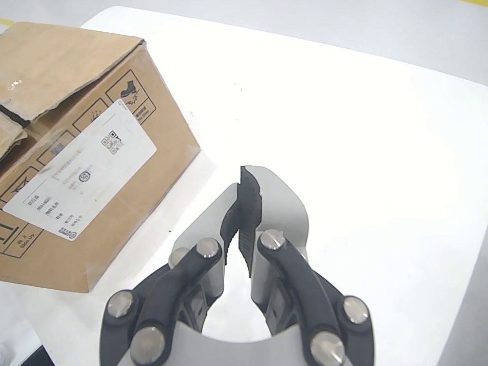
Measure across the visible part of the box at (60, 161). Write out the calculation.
Actual size: about 28.3 cm
Edges: (44, 286), (79, 28)
Size in pixels = sqrt((79 - 44)^2 + (286 - 28)^2) = 260 px
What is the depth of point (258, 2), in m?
1.711
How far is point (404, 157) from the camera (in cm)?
28.4
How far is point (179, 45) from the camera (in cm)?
50.6
